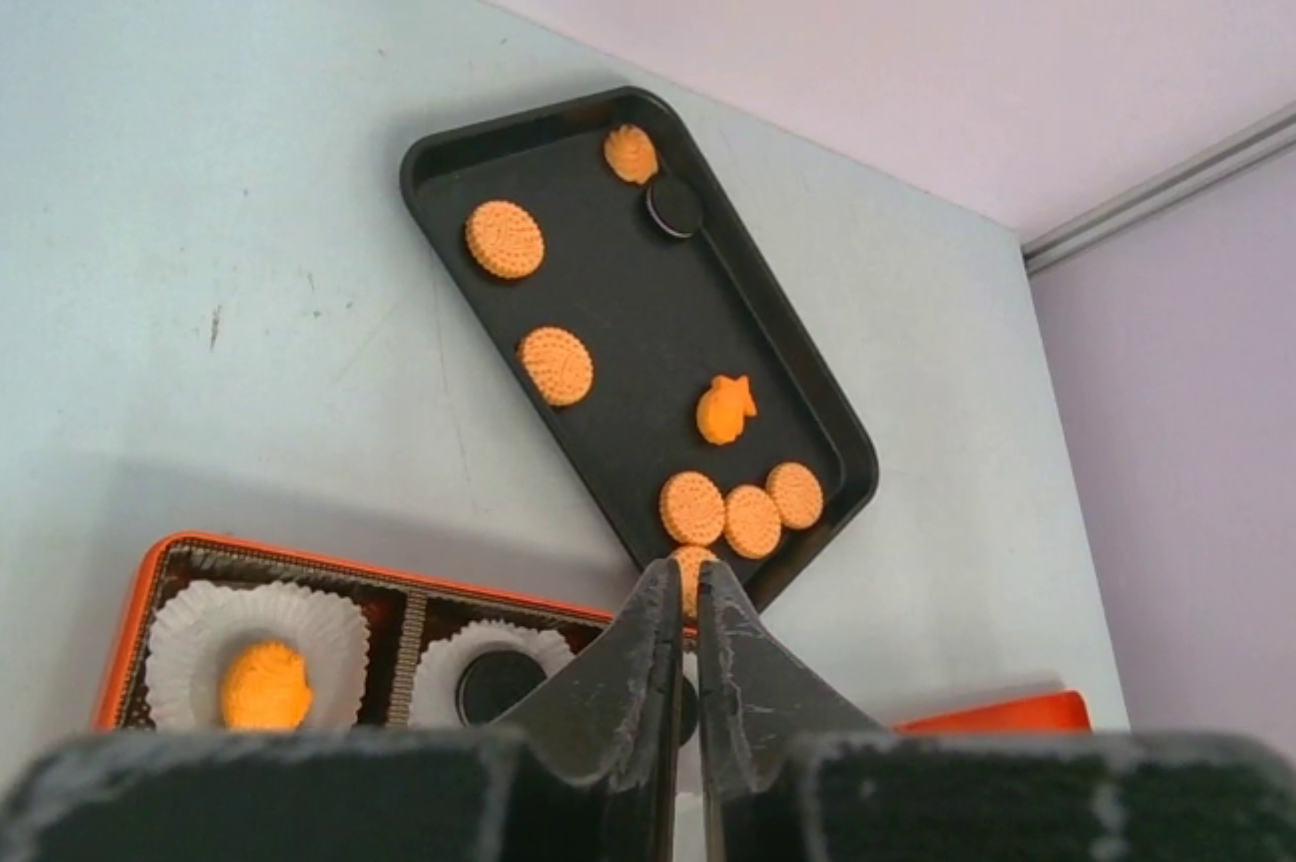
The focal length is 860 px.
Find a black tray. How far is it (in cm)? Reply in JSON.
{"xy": [671, 304], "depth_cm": 59.4}
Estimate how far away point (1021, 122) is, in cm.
75.7
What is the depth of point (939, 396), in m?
0.768
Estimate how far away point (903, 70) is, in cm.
67.7
